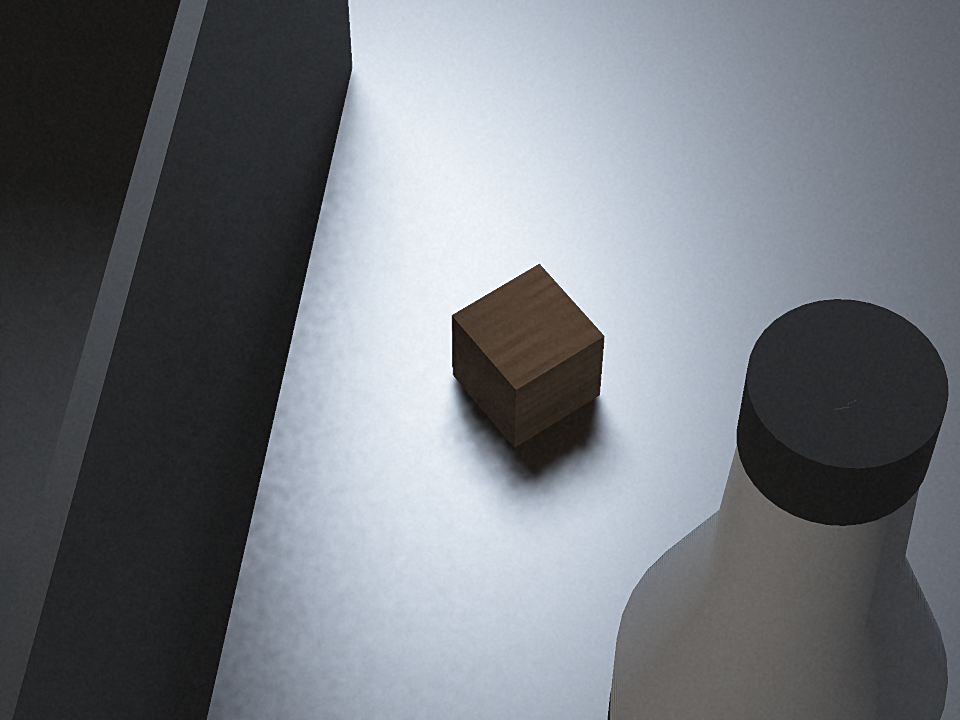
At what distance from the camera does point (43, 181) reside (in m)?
0.67

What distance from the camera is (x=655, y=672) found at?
1.389 ft

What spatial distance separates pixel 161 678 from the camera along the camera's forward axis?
1.706ft

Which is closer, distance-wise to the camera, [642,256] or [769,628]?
[769,628]

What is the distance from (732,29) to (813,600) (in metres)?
0.34

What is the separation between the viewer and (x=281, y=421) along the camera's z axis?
0.63 meters

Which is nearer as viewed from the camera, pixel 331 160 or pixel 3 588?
pixel 3 588

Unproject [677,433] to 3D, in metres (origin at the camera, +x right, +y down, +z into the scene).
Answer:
(0.051, 0.019, 0.627)

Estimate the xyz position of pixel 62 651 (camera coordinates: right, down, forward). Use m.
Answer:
(-0.073, 0.051, 0.426)

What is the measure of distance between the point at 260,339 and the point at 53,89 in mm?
134

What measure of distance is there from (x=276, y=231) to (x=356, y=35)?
0.397 feet

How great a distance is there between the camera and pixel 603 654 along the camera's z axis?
592mm

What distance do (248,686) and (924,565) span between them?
170 millimetres

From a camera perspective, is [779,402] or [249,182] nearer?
[779,402]

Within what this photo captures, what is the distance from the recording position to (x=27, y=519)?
609mm

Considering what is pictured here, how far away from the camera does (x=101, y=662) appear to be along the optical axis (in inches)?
18.07

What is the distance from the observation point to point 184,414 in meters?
0.51
